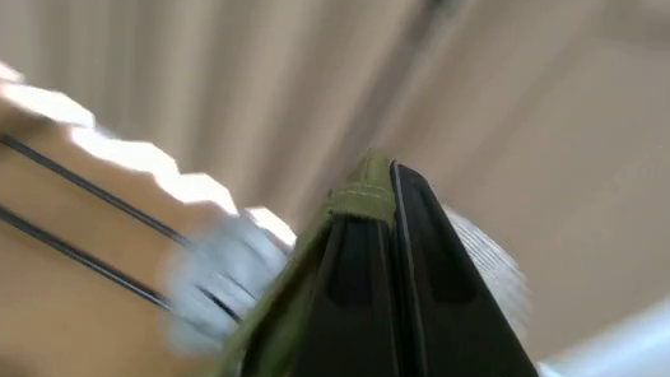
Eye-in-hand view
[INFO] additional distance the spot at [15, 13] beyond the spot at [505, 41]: 202 mm
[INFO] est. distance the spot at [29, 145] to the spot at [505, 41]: 1026 mm
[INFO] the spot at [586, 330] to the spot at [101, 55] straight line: 1284 mm
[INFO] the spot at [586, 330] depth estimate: 953 mm
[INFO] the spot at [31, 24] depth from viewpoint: 912 mm
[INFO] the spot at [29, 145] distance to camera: 956 mm
